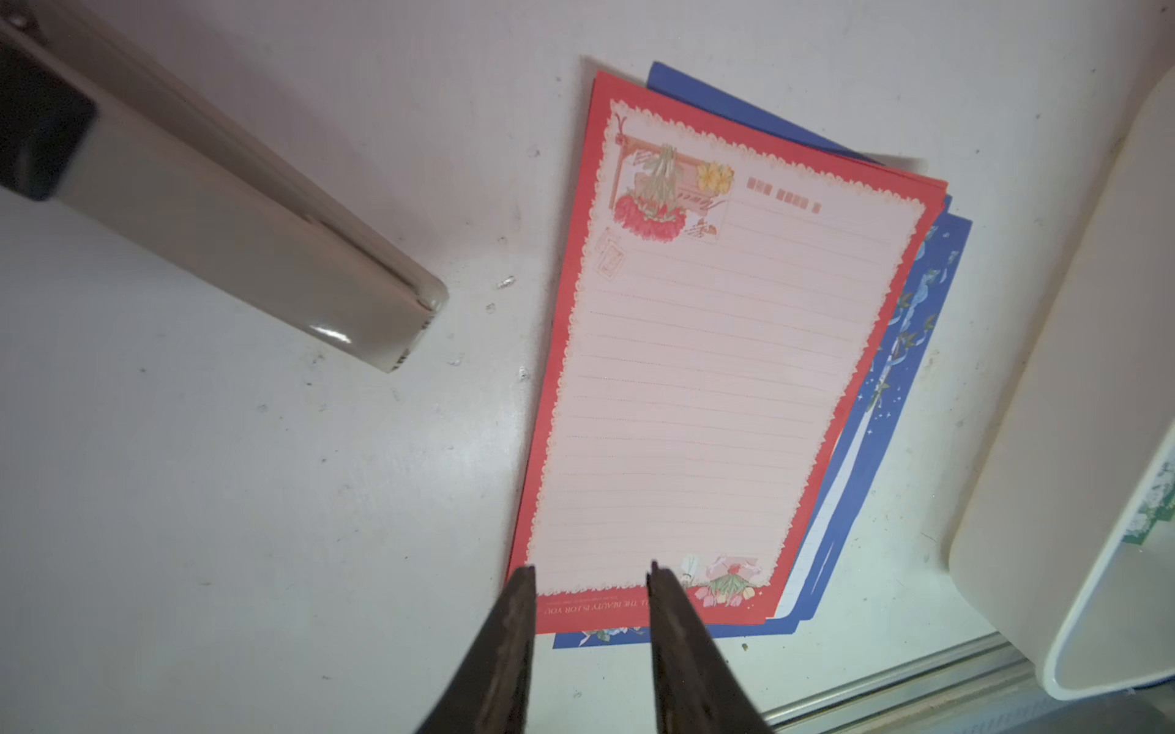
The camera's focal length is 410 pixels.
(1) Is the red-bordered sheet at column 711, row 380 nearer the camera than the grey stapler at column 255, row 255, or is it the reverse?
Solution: The grey stapler is nearer.
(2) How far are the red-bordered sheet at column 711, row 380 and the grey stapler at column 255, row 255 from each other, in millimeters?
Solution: Around 179 millimeters.
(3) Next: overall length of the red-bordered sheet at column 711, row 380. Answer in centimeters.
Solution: I'd guess 25.1 centimeters.
